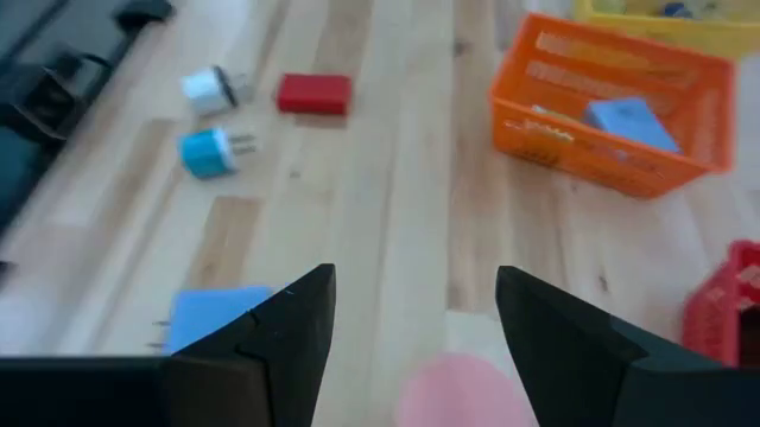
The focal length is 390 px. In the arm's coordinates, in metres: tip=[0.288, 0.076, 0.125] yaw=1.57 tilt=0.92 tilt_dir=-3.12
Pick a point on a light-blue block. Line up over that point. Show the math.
Light-blue block: pixel (624, 118)
Going straight down, the gripper lands at: (402, 374)
Gap right in the picture ≈ 0.169 m
Gap up in the picture ≈ 0.174 m
Picture right, in the arm's axes = (cos(yaw), sin(yaw)) = (cos(1.57), sin(1.57)) = (0.001, 1.000)
Picture up, in the arm's axes = (-sin(yaw), cos(yaw)) = (-1.000, 0.001)
Move = gap right × picture right + gap up × picture up = 0.169 × (0.001, 1.000) + 0.174 × (-1.000, 0.001) = (-0.174, 0.169) m
Goal = tip + move = (0.288, 0.076) + (-0.174, 0.169) = (0.114, 0.245) m
Length of the move = √((-0.174)² + 0.169²) = 0.243 m
Lined up already (within 0.02 m)? 0.243 ≥ 0.02, so no
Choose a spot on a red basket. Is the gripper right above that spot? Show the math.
Red basket: pixel (727, 294)
Going straight down, the gripper lands at: (402, 374)
Gap right in the picture ≈ 0.167 m
Gap up in the picture ≈ 0.029 m
Picture right, in the arm's axes = (cos(yaw), sin(yaw)) = (cos(1.57), sin(1.57)) = (0.001, 1.000)
Picture up, in the arm's axes = (-sin(yaw), cos(yaw)) = (-1.000, 0.001)
Move = gap right × picture right + gap up × picture up = 0.167 × (0.001, 1.000) + 0.029 × (-1.000, 0.001) = (-0.029, 0.167) m
Goal = tip + move = (0.288, 0.076) + (-0.029, 0.167) = (0.259, 0.243) m
Length of the move = √((-0.029)² + 0.167²) = 0.169 m
Lined up (within 0.02 m)? 0.169 ≥ 0.02, so no
